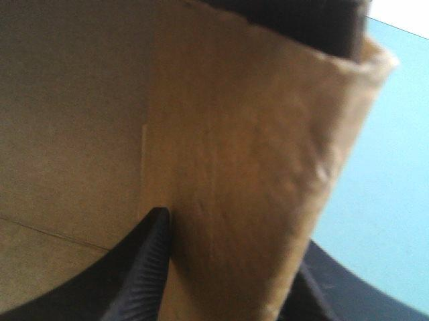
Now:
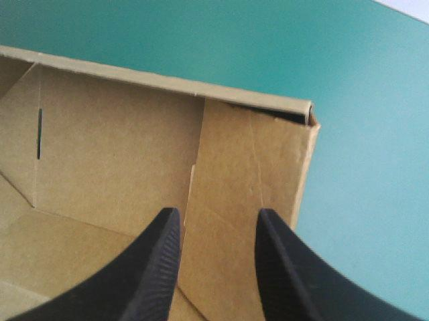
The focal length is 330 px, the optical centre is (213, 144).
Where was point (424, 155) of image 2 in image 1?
out of view
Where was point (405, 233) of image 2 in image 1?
out of view
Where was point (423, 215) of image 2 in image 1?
out of view
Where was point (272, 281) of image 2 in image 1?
on the gripper
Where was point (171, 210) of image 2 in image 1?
on the gripper
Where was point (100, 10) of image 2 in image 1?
out of view
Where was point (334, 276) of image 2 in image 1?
on the gripper
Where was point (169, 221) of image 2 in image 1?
on the gripper
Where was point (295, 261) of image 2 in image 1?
on the gripper
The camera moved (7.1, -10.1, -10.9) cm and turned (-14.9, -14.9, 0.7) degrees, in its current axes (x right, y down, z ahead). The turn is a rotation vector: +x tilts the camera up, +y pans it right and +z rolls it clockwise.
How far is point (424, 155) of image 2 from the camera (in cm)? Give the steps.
Same point in image 1: out of view, so can't triangulate
Estimated depth ≈ 36.0 cm
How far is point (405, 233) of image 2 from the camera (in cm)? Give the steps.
Same point in image 1: out of view, so can't triangulate
Estimated depth ≈ 33.0 cm
